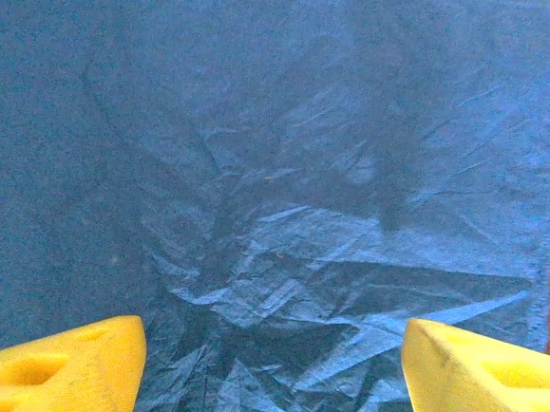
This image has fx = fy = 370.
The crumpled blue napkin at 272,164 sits 11 cm from the camera.
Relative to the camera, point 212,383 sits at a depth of 10 cm.
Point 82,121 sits 11 cm from the camera.
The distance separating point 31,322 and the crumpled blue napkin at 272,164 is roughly 8 cm.
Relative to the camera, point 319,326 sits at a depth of 10 cm.
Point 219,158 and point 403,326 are 7 cm apart.
